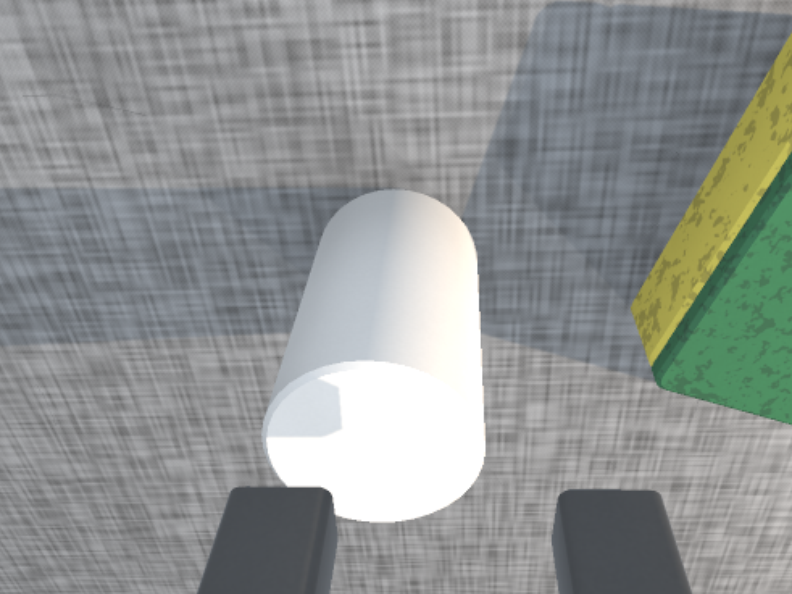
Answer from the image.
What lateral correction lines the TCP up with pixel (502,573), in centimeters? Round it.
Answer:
right 2
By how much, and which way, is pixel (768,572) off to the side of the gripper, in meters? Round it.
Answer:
right 0.12
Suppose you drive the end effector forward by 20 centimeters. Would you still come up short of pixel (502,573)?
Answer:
No.
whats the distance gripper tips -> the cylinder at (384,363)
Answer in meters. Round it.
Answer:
0.03
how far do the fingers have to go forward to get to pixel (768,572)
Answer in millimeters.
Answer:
90
